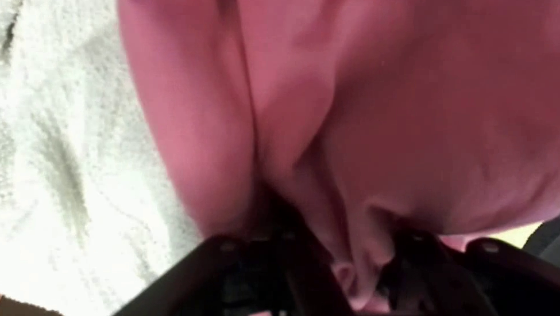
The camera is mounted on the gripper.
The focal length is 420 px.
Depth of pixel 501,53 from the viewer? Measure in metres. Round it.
Approx. 0.14 metres.

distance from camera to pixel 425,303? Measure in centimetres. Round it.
Approx. 10 centimetres.

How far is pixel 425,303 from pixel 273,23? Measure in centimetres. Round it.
Approx. 9 centimetres.

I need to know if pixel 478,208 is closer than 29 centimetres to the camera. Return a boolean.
True

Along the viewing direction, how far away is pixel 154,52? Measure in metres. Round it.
Approx. 0.12 metres.

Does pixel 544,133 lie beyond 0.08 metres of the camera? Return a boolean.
True

